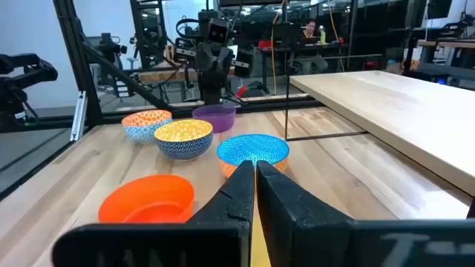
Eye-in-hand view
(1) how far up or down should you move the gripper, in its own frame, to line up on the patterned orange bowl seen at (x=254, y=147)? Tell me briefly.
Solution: It's 12 centimeters down.
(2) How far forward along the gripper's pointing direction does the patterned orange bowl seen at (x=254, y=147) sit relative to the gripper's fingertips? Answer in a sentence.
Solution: Depth-wise, along the approach, the patterned orange bowl seen at (x=254, y=147) lies in front of the fingers by 30 centimeters.
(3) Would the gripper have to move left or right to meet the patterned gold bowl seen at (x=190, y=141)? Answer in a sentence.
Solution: Measured against the claw, the patterned gold bowl seen at (x=190, y=141) lies left.
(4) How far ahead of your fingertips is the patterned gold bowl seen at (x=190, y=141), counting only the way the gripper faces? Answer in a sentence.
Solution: Depth-wise, along the approach, the patterned gold bowl seen at (x=190, y=141) lies in front of the fingers by 32 centimeters.
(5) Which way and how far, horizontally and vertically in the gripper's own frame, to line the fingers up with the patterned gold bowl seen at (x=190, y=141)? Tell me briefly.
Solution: Shift 9 centimeters left and 11 centimeters down.
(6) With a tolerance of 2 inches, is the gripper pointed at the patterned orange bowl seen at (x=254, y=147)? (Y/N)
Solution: N
